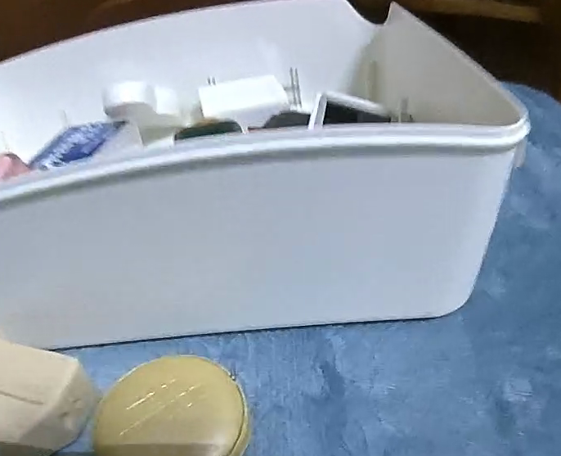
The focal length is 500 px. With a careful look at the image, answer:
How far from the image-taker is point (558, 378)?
6.36 inches

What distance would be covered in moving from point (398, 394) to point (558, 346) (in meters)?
0.072

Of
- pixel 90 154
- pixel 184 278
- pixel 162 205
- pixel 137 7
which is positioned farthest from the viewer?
pixel 137 7

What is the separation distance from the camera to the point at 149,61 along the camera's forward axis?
349 mm

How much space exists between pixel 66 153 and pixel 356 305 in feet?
0.653

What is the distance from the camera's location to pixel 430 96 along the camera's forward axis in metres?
0.241

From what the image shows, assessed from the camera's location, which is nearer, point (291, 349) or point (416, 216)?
point (416, 216)

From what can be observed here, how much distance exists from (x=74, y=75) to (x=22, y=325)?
0.768 feet

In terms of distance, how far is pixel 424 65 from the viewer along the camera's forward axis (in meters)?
0.247

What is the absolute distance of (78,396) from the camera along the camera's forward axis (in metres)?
0.157

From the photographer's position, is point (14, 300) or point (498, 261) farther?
point (498, 261)

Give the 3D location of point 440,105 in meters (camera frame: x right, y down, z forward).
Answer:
(0.074, -0.062, 0.227)

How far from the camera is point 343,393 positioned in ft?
0.540

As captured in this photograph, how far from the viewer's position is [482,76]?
6.94 inches

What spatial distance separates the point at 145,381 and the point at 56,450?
0.042 m

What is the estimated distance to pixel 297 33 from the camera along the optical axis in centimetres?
34.2

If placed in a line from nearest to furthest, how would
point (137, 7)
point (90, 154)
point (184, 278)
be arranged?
1. point (184, 278)
2. point (90, 154)
3. point (137, 7)

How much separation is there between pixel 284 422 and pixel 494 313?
98 mm

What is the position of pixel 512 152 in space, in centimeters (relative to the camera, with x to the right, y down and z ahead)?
(6.9, -2.7, 14.2)

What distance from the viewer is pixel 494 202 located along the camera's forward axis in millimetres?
155

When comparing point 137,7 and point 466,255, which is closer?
point 466,255

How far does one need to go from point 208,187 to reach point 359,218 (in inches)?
1.83

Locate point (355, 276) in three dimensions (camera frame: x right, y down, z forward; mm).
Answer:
(25, 16, 172)
